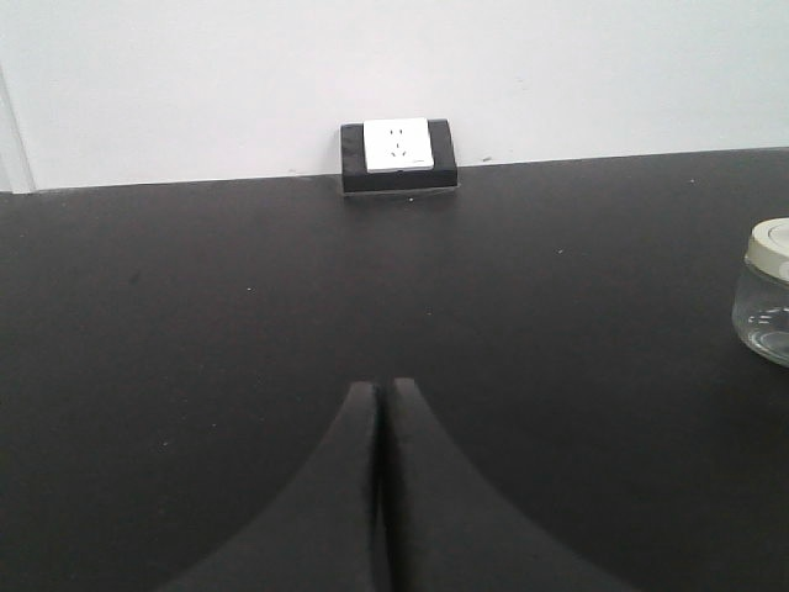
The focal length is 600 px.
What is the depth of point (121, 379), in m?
0.423
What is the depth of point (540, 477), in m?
0.325
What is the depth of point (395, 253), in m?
0.596
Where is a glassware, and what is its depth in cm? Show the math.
Position in the image: (769, 290)
Opposite edges: (760, 222), (760, 355)
Apparent size = 355 - 222 = 133 px
Real size: about 8.8 cm
Distance = focal length * real size / apparent size = 600 * 8.8 / 133 = 39.7 cm
